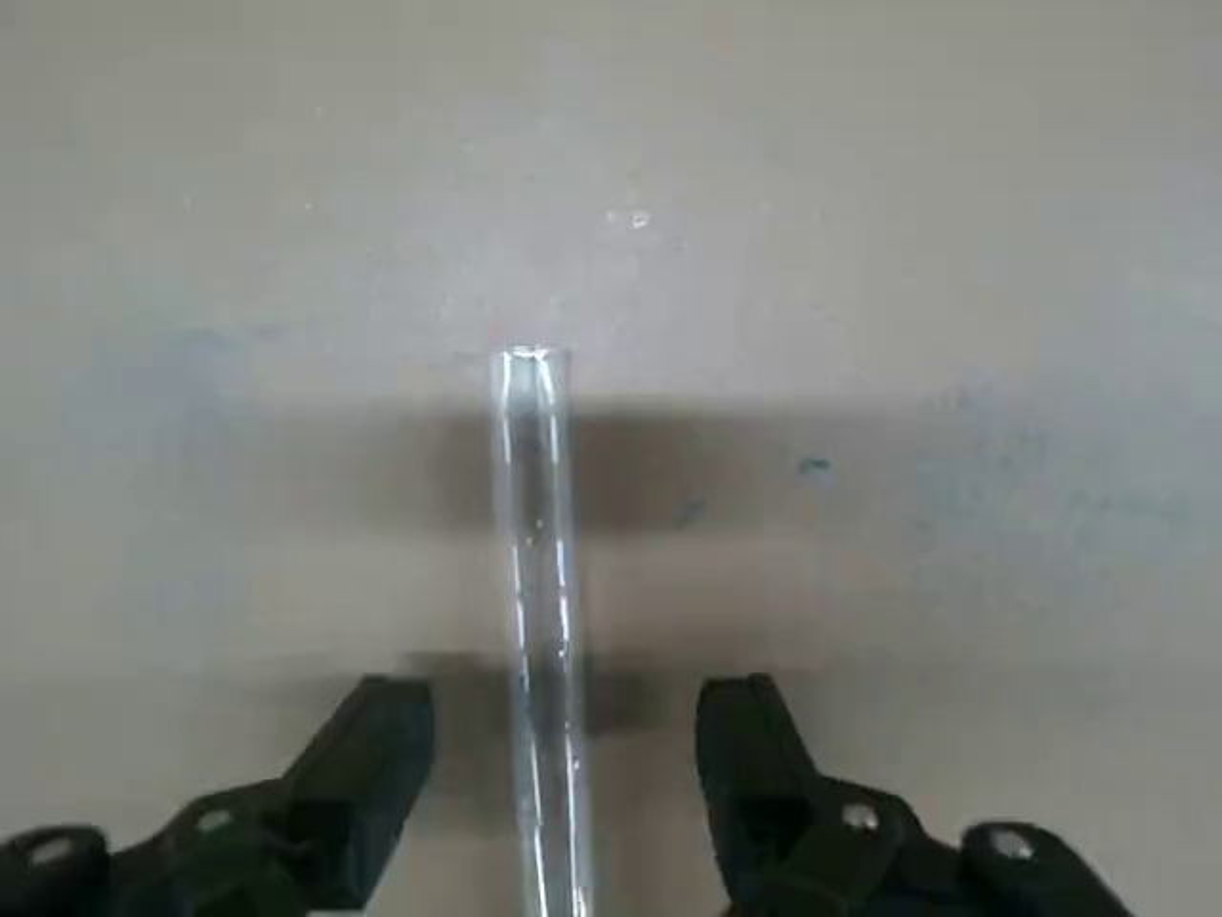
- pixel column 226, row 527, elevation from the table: 0.0 centimetres
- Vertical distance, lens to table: 17.3 centimetres
